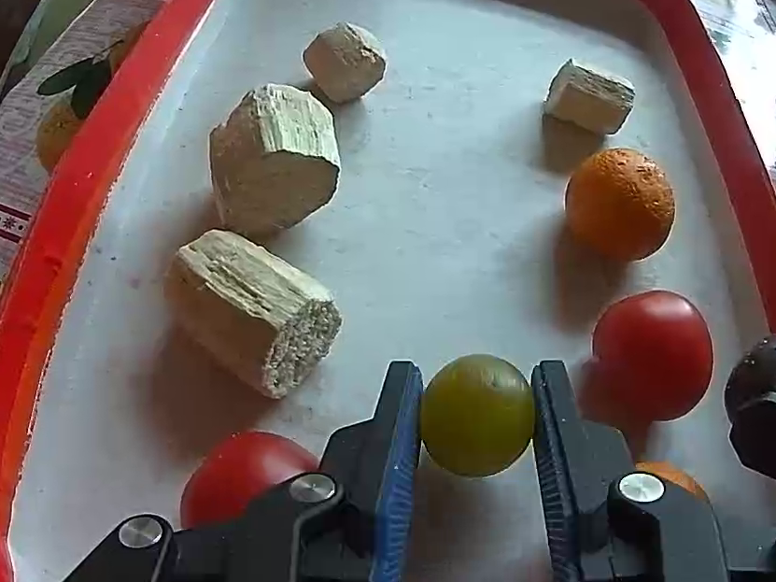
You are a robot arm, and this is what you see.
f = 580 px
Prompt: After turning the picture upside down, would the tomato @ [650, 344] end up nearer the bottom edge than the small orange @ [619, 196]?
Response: No.

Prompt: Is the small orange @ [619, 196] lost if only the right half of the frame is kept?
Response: No.

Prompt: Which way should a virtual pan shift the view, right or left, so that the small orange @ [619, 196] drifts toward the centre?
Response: Right.

